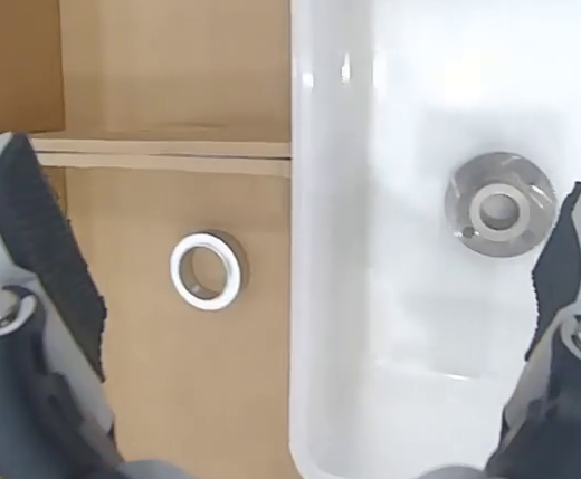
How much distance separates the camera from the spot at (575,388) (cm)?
7.9

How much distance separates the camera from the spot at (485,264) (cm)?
29.5

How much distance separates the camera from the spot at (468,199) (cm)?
27.0

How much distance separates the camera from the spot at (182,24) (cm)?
32.1

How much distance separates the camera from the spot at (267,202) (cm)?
32.9

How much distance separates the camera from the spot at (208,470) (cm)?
39.3

